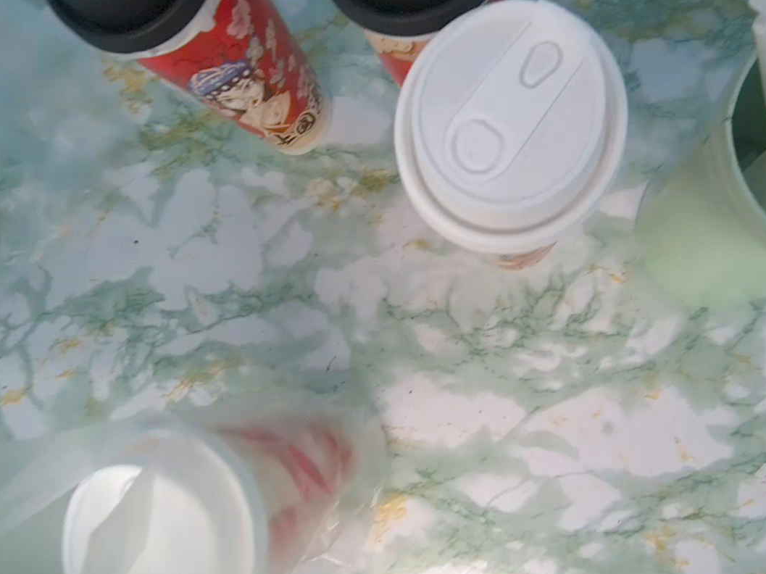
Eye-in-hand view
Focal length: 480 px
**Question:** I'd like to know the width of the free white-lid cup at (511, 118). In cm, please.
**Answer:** Around 8.6 centimeters across.

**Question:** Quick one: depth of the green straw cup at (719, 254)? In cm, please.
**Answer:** Somewhere near 23.5 centimeters.

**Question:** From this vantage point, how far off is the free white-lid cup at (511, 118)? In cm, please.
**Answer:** Approximately 17.8 centimeters.

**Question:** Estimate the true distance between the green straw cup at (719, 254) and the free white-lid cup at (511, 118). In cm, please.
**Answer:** Straight line: 12.9 centimeters.

